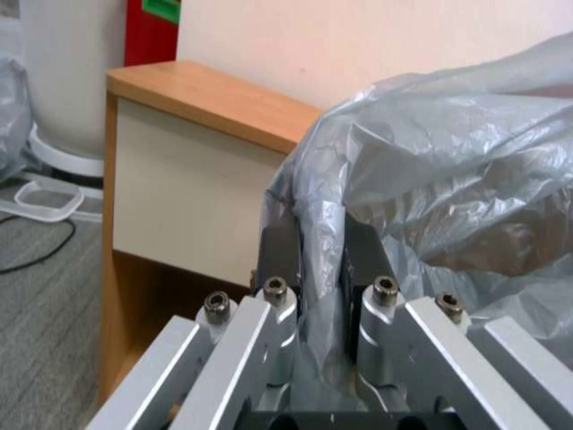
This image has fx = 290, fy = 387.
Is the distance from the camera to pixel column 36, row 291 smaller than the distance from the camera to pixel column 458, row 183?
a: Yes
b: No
b
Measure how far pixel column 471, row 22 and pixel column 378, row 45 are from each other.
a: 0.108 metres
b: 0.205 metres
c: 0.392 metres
b
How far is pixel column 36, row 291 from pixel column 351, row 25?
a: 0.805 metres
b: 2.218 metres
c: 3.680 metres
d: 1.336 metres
a
